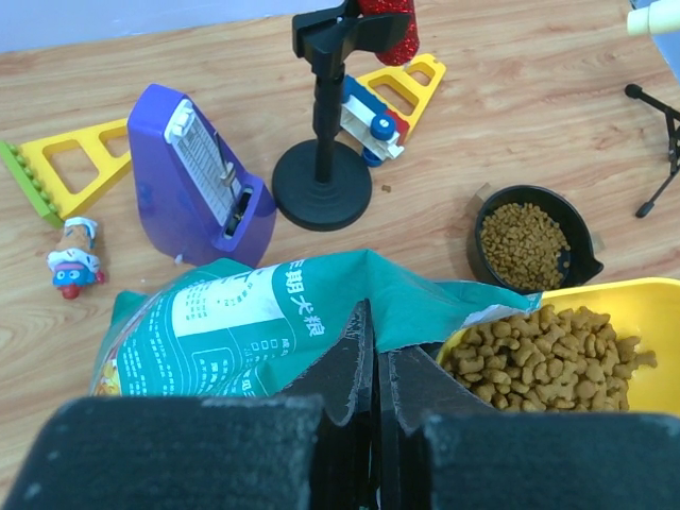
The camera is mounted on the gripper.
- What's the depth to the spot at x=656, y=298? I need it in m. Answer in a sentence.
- The z-distance from the camera to the spot at x=656, y=298 is 0.177m.
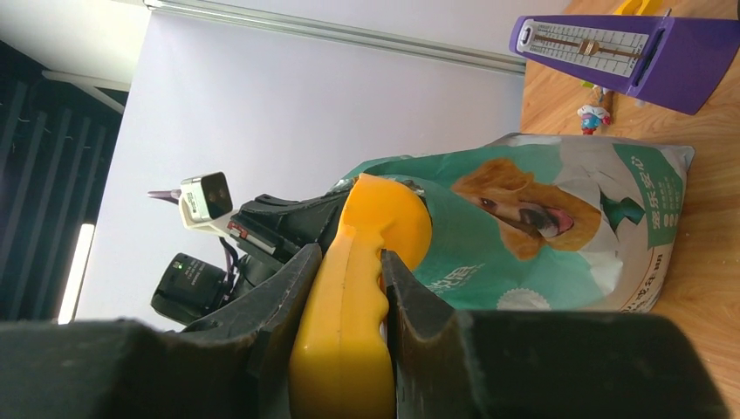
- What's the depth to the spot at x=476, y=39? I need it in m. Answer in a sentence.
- The z-distance from the camera to the spot at x=476, y=39 is 0.888m.
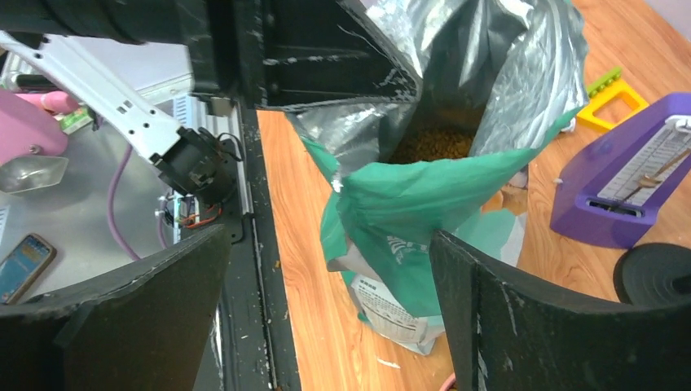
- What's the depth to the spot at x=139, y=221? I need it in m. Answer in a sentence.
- The z-distance from the camera to the spot at x=139, y=221 is 0.589m.
